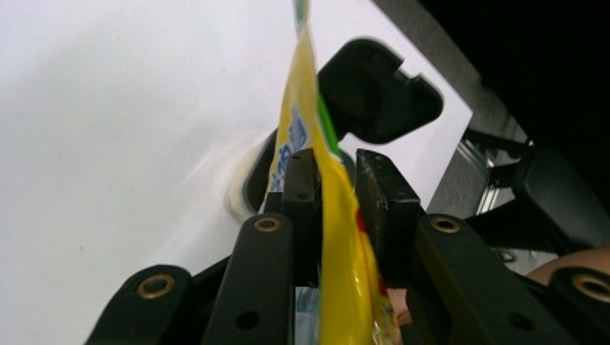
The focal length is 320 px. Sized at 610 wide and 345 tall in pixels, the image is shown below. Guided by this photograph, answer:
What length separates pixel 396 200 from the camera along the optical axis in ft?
0.257

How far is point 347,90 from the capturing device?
8.09 inches

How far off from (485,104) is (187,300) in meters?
1.651

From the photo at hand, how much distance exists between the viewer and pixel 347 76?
0.196 meters

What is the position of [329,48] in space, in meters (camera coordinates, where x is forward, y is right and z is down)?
(0.354, 0.028, -0.139)

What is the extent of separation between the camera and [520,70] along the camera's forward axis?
118.9 cm

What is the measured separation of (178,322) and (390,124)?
0.189m

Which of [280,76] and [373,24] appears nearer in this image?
[280,76]

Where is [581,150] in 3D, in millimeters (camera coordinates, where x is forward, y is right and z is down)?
(1165, 1026, -81)

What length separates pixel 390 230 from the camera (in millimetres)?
80

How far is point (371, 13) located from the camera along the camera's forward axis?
0.389 meters

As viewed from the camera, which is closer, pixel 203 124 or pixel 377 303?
pixel 377 303

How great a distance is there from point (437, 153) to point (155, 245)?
1.091 ft

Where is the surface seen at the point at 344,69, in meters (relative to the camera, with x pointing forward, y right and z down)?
(0.192, 0.024, -0.063)

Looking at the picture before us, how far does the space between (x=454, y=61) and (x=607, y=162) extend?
661 mm

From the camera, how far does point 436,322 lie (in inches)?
2.66

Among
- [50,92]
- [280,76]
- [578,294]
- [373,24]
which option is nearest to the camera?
[578,294]

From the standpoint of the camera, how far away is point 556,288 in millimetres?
61

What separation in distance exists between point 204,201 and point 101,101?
114mm

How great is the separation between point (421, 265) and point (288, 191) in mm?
38

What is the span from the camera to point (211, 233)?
271 millimetres

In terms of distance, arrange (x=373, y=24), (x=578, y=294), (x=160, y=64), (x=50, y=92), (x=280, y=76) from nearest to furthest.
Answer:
1. (x=578, y=294)
2. (x=50, y=92)
3. (x=160, y=64)
4. (x=280, y=76)
5. (x=373, y=24)

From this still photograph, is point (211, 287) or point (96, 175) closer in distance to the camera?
point (211, 287)
